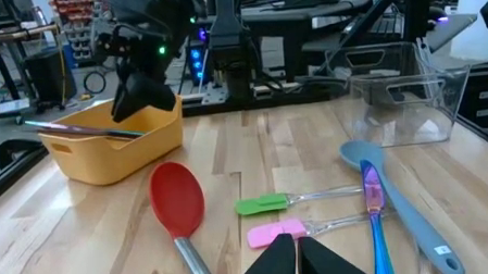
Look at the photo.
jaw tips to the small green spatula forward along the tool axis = 22.7 centimeters
